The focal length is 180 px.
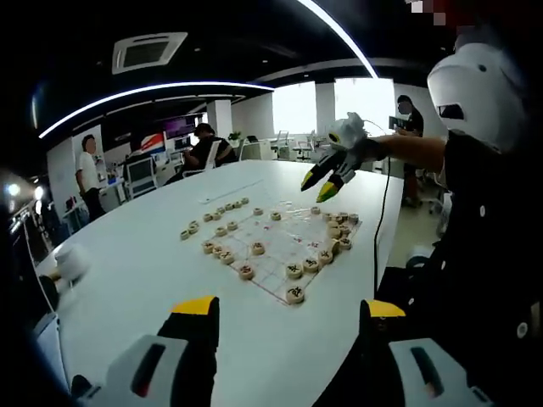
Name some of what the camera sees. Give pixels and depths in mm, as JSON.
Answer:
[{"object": "board", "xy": [280, 246], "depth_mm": 353}]

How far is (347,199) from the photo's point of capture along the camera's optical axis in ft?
1.807

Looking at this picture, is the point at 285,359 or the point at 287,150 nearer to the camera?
the point at 285,359

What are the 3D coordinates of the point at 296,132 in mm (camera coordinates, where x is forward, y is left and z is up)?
(4758, -344, 2494)

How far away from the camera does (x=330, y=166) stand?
0.409m

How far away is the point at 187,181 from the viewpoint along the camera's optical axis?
94.9cm

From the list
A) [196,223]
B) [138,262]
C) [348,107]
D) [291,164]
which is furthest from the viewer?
[348,107]

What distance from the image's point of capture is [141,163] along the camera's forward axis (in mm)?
1845

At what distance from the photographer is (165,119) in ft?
14.693

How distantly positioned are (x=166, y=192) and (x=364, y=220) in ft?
2.992

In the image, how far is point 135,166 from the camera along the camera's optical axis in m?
1.788

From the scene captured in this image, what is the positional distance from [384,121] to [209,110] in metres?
5.348

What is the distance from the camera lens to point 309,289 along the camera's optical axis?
24.9 cm

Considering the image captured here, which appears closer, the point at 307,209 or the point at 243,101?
the point at 307,209

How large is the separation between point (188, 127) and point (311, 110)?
10.798ft

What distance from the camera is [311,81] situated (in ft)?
12.583

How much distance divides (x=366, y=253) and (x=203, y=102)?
6.729m

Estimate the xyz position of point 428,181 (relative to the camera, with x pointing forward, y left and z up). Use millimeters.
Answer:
(2878, -3119, 797)
